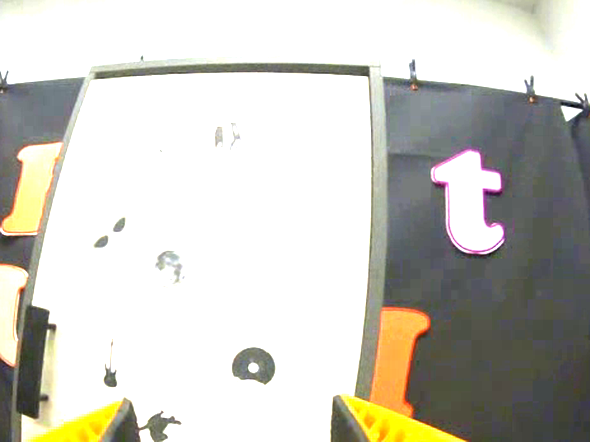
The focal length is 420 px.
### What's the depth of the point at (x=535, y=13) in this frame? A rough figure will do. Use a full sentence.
Looking through the camera, the point at (x=535, y=13) is about 185 cm away.

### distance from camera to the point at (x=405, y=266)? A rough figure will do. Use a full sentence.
The distance from the camera to the point at (x=405, y=266) is 112 cm.

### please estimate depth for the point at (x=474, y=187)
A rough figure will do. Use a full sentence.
The point at (x=474, y=187) appears at a camera distance of 118 cm.

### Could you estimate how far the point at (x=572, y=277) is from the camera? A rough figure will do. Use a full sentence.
The depth of the point at (x=572, y=277) is 92 cm.

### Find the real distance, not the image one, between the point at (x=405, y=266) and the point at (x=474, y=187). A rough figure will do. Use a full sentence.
A straight line from the point at (x=405, y=266) to the point at (x=474, y=187) would be 36 cm long.

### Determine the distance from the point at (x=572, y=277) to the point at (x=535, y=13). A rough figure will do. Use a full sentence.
A string stretched from the point at (x=572, y=277) to the point at (x=535, y=13) would measure 197 cm.

